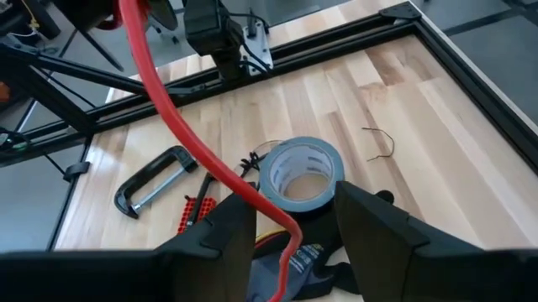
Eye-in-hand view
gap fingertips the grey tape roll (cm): 26.9
